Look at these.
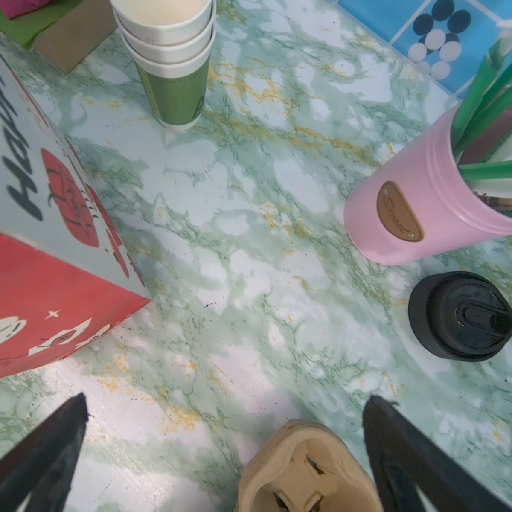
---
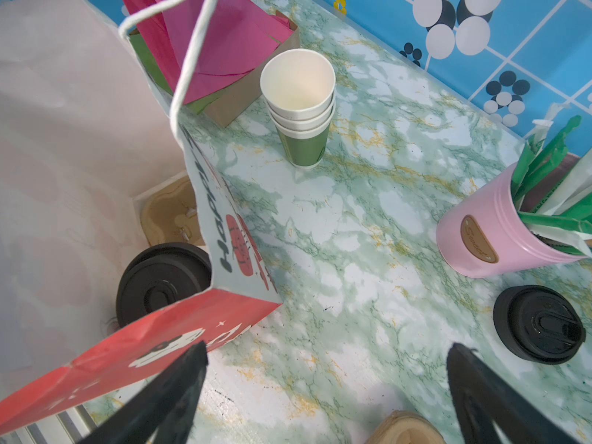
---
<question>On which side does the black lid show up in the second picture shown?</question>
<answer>Right</answer>
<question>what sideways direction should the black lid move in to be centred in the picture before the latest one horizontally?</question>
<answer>Left</answer>
